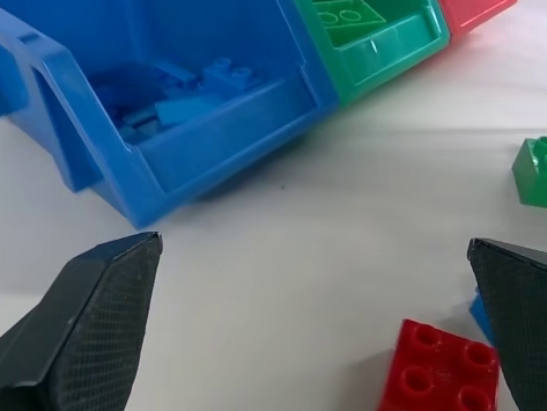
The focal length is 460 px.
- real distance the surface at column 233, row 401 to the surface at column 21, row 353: 94 millimetres.
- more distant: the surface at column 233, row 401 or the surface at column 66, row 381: The surface at column 233, row 401.
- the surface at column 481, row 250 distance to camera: 99 millimetres.
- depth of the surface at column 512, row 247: 92 millimetres.
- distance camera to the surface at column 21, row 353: 60 millimetres.
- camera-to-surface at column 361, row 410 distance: 141 millimetres.
